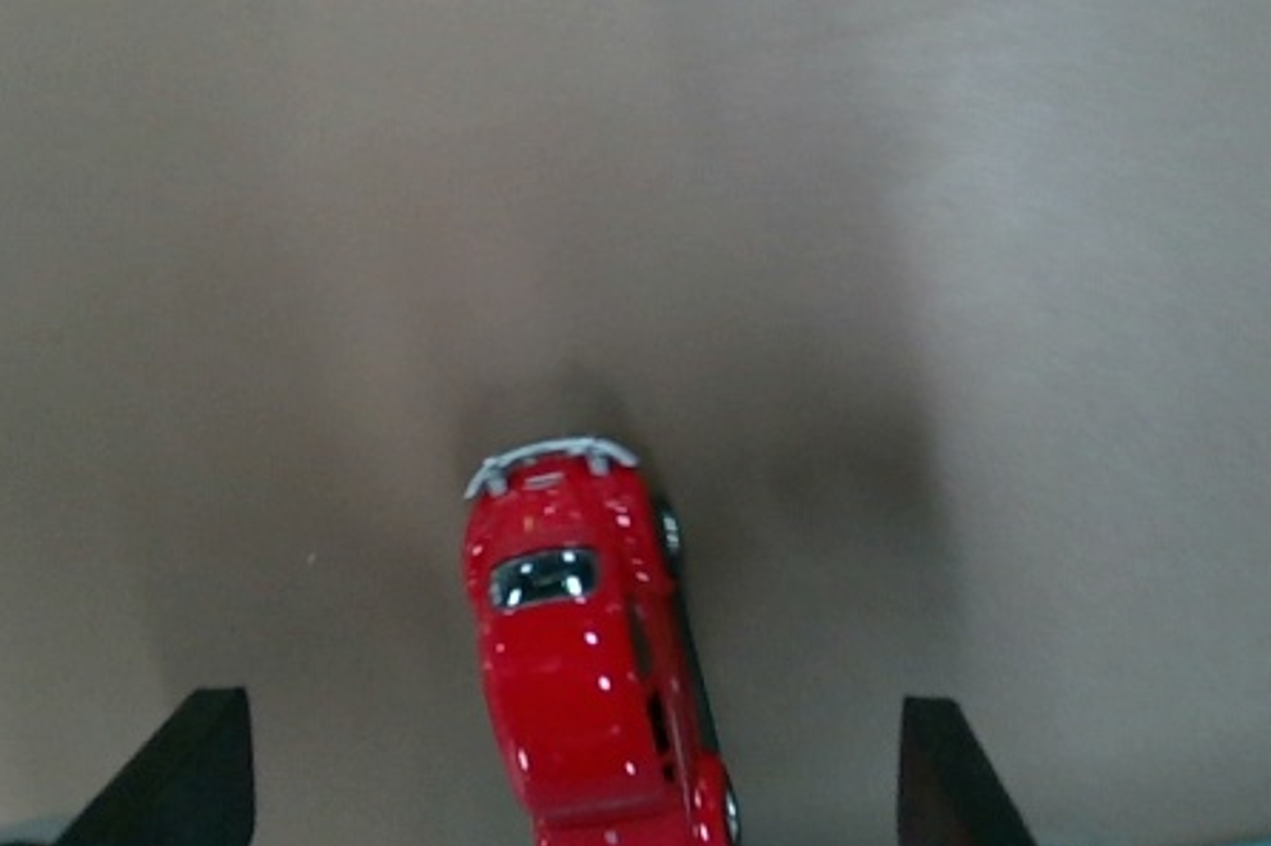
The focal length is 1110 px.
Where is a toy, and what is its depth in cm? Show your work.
Location: (574, 548)
Opposite edges: (487, 708), (697, 665)
Size in the image = sqrt((697 - 487)**2 + (708 - 665)**2) = 214 px
Real size ~ 4.8 cm
Distance from the camera = focal length * real size / size in the image = 1110 * 4.8 / 214 = 24.9 cm
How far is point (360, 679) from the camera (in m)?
0.274
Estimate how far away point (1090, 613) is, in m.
0.244
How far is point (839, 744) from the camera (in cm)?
25.7
